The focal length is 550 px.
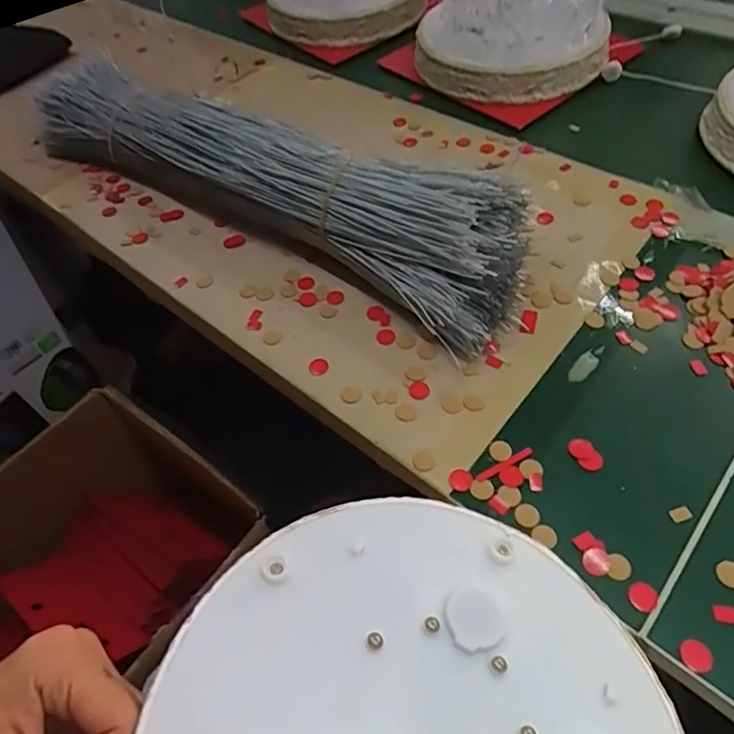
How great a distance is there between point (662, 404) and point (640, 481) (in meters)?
0.061

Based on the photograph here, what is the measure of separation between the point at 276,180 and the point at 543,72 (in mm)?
308

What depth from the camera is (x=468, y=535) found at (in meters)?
0.273

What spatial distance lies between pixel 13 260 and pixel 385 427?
65.8 cm

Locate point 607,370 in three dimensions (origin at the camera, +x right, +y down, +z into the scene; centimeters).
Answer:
(16.2, 0.2, 36.9)

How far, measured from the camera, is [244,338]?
16.20 inches

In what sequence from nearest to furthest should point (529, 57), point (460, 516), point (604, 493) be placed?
point (460, 516) → point (604, 493) → point (529, 57)

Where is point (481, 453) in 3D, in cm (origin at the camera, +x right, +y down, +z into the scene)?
(7.1, 5.3, 33.8)

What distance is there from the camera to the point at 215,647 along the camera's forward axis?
228 millimetres

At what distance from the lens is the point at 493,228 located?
0.399 meters

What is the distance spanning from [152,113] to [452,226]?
0.334 meters

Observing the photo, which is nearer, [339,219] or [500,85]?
[339,219]

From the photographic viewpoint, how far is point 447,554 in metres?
0.266

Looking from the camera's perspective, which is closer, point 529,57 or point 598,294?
point 598,294

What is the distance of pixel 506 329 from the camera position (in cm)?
39.1

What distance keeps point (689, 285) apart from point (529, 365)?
0.469 ft

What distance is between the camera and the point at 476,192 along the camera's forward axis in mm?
364

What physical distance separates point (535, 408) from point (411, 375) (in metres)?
0.085

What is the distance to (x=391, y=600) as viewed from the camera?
9.82 inches

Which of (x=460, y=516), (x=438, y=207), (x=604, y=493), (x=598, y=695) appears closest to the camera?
(x=598, y=695)

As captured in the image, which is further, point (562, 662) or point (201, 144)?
point (201, 144)

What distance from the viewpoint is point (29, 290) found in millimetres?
782

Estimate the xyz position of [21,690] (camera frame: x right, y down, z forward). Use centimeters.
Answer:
(-12.9, 12.0, 20.3)
